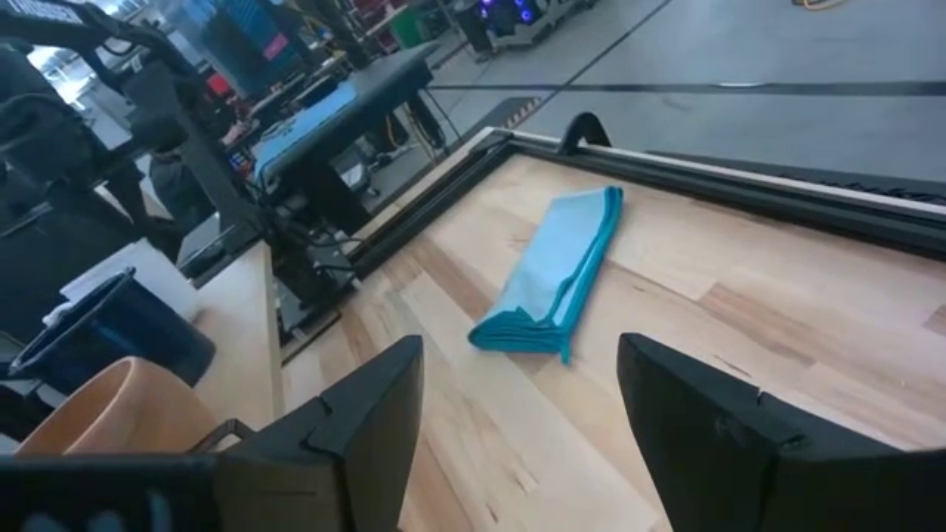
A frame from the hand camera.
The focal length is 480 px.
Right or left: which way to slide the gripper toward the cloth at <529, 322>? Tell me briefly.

Right, as far as I can tell.

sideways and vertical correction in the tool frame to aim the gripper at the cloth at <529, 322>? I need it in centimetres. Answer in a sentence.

Go 3.6 centimetres right and 13.0 centimetres down.

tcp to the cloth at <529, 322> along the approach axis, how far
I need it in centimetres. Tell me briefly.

Approximately 27.1 centimetres.

